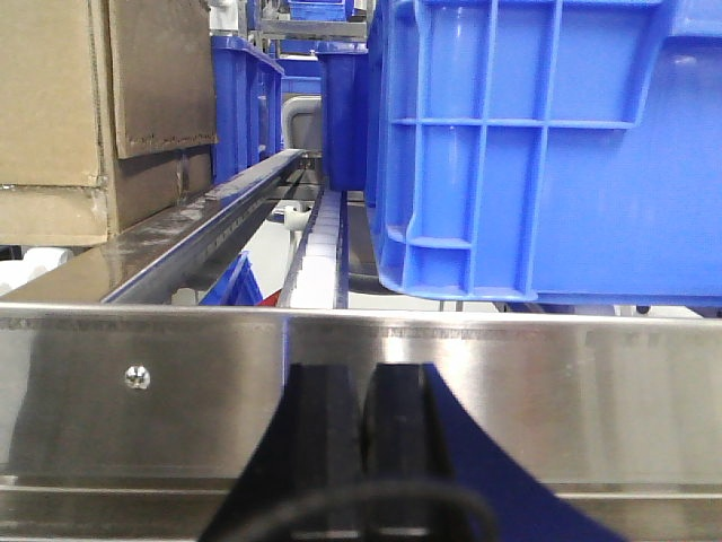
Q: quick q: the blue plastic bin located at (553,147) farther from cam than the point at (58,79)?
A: no
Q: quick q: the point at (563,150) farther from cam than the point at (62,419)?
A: yes
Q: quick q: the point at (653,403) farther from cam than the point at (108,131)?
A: no
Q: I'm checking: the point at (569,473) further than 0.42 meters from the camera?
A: no
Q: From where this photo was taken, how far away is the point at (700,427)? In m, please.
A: 0.214
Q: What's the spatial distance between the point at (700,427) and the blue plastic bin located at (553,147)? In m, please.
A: 0.127
